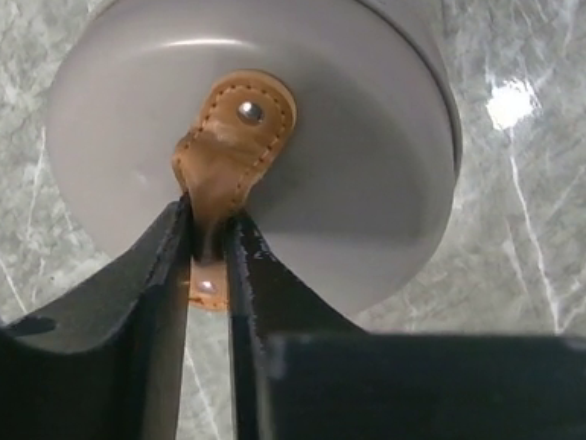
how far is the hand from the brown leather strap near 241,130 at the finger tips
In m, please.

Around 0.033 metres

